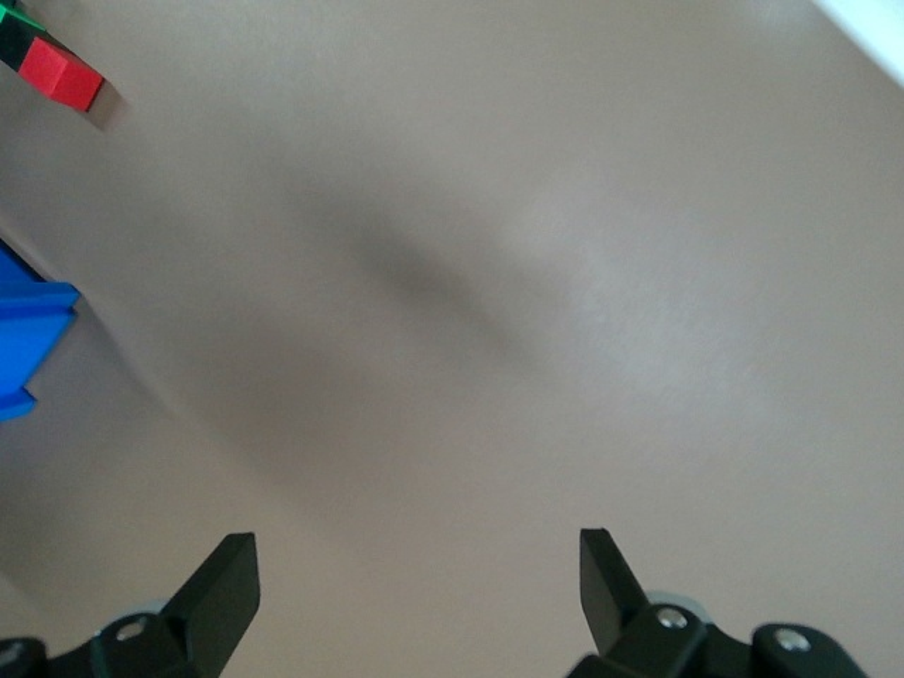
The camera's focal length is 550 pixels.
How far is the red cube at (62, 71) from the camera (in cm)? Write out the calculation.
Physical span ≈ 3.9 cm
Edges: (47, 96), (72, 56)
Span in the image = √((72 − 47)² + (96 − 56)²) = 47 px
Distance = focal length × physical span / span in the image = 550 × 3.9 / 47 = 45.6 cm
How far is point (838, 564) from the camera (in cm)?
42.4
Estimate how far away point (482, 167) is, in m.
0.432
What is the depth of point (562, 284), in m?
0.432
